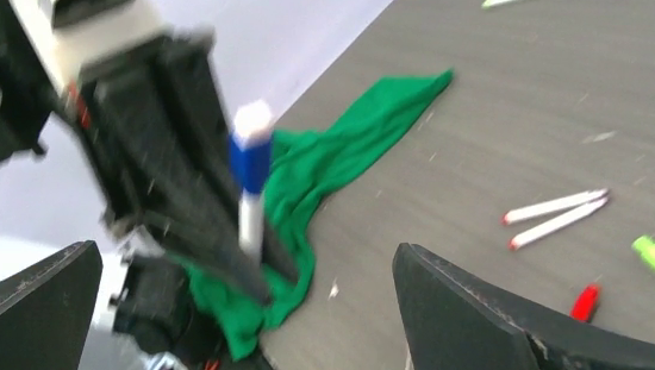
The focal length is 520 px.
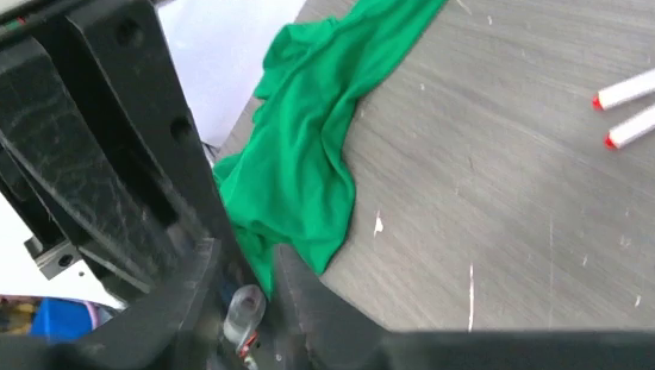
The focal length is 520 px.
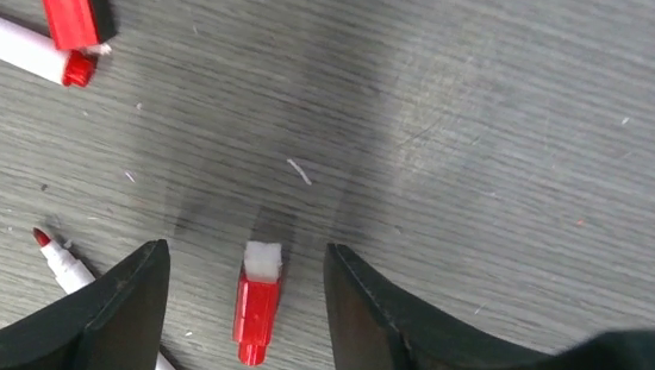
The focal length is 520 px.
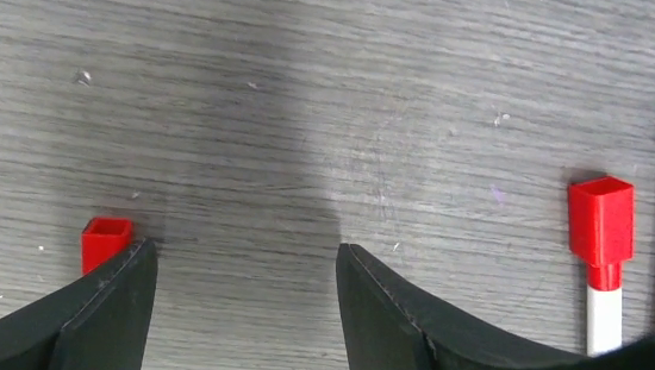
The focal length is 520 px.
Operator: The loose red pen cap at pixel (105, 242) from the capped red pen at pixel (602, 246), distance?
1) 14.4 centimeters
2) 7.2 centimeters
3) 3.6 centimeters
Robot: 1)
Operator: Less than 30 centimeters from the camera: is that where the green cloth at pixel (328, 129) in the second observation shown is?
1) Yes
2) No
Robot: 2)
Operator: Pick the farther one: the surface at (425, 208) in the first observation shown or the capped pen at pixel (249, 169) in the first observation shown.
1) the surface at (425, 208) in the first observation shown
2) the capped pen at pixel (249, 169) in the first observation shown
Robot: 1)
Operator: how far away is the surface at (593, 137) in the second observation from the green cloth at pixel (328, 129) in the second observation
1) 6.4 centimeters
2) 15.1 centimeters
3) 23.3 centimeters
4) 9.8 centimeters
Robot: 3)
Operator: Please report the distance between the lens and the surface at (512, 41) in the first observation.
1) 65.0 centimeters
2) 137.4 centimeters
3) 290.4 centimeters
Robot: 1)
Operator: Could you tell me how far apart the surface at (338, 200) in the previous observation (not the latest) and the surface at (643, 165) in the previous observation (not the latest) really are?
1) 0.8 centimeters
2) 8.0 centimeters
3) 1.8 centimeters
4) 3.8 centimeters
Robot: 2)
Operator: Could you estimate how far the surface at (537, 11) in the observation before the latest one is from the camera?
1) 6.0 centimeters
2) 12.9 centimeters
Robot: 2)
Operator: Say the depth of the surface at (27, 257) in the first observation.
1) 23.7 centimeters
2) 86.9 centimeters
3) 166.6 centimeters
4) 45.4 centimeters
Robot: 4)
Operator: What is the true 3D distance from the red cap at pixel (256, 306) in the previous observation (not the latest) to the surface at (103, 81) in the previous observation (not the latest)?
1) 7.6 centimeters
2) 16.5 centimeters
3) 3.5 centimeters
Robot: 1)
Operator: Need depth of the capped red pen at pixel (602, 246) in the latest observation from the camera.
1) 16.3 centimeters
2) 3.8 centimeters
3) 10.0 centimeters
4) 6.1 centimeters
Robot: 1)
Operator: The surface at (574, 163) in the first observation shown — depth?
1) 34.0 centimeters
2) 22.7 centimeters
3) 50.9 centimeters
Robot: 3)
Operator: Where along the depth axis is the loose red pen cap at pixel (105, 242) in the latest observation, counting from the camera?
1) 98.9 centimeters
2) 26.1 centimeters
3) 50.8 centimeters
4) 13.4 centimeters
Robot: 4)
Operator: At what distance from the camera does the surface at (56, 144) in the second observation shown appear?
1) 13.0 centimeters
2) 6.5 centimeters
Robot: 1)
